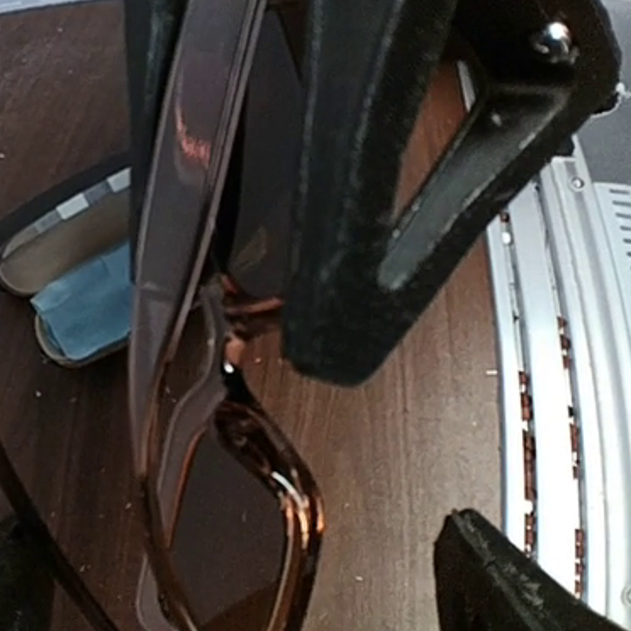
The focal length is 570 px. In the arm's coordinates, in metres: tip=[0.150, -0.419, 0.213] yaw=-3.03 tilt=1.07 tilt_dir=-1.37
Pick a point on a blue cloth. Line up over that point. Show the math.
Blue cloth: pixel (85, 307)
Spot straight below the gripper: (245, 545)
Offset right in the image ~ -0.126 m
Offset up in the image ~ 0.160 m
Image right, in the arm's axes = (cos(yaw), sin(yaw)) = (cos(-3.03), sin(-3.03)) = (-0.994, -0.111)
Image up, in the arm's axes = (-sin(yaw), cos(yaw)) = (0.111, -0.994)
Move = offset right * image right + offset up * image up = -0.126 * (-0.994, -0.111) + 0.160 * (0.111, -0.994) = (0.143, -0.145) m
Target = tip + move = (0.150, -0.419) + (0.143, -0.145) = (0.293, -0.564) m
Length of the move = sqrt(0.143**2 + (-0.145)**2) = 0.204 m
Lined up before the move (within 0.02 m)? 0.204 >= 0.02, so no
